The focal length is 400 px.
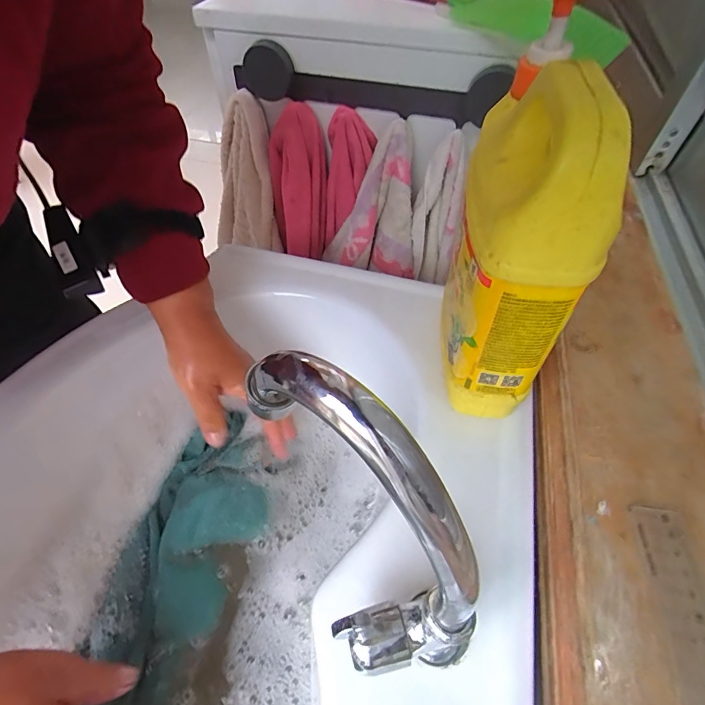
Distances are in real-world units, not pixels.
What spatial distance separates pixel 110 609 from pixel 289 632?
148 millimetres

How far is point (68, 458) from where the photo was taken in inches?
14.42

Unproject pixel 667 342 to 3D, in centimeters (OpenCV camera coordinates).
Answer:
(25.2, -0.8, 32.0)

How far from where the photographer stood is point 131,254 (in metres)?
0.318

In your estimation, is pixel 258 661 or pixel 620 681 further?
pixel 258 661

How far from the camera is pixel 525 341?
0.789 ft

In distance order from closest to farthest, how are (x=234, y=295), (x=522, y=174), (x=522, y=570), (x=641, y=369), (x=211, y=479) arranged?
(x=522, y=174)
(x=522, y=570)
(x=641, y=369)
(x=211, y=479)
(x=234, y=295)

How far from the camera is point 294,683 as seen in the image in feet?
1.023

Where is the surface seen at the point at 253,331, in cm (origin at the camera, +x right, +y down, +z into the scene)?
(-11.3, -2.4, 45.6)

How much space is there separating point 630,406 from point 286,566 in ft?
1.020

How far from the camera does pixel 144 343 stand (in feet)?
1.343

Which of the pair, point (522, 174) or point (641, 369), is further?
point (641, 369)

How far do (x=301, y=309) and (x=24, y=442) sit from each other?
0.914 feet

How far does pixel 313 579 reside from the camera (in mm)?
352

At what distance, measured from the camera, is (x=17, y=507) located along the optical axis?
1.095 feet

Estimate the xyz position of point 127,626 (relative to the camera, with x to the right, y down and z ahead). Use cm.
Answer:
(-18.2, 22.2, 32.3)

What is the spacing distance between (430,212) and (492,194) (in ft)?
0.923

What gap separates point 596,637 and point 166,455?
14.58 inches

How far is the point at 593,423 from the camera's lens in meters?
0.275

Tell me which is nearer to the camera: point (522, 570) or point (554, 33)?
point (554, 33)

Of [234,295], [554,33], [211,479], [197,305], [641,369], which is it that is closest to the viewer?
[554,33]

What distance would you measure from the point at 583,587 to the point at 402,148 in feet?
1.389

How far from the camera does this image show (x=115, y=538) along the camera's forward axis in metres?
0.359
